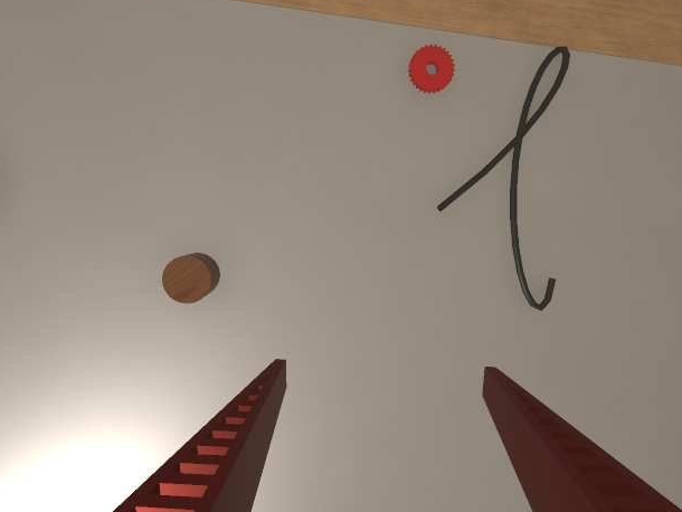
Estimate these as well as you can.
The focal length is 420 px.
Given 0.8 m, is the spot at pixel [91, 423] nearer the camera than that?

yep

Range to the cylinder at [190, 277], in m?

It's about 0.396 m away.

